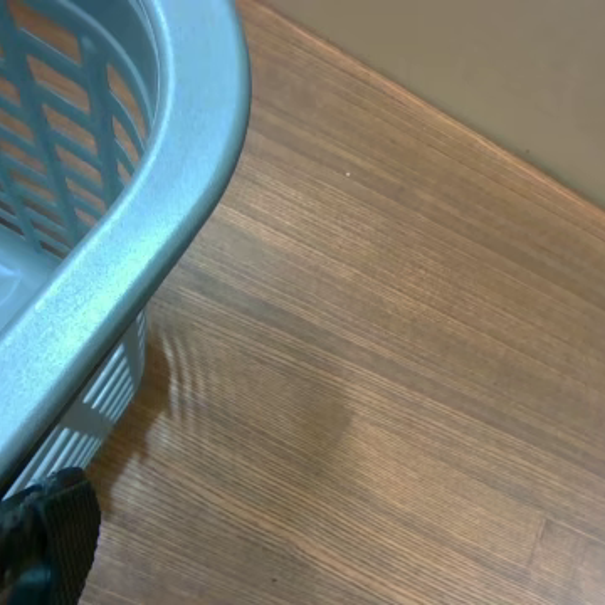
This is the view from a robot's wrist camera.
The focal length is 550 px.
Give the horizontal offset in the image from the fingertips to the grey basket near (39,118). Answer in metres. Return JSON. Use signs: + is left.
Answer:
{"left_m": 0.133}
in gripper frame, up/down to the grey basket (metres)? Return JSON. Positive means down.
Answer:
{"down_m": -0.044}
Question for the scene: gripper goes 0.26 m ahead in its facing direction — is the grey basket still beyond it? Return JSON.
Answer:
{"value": false}
